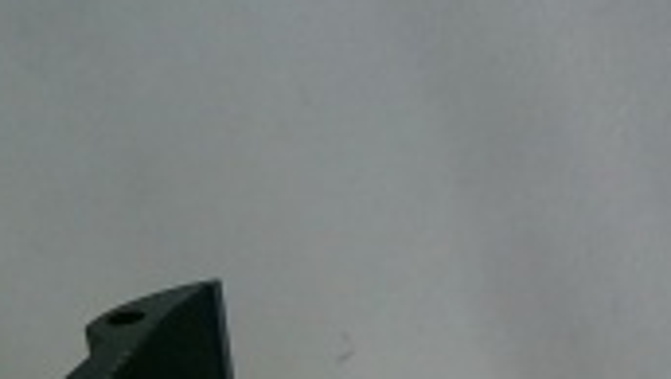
From the look of it, the spot at pixel 356,5 is 223 mm from the camera.
The camera is separated from the spot at pixel 645,169 by 222 mm.
Looking through the camera, the spot at pixel 661,17 is about 215 mm away.
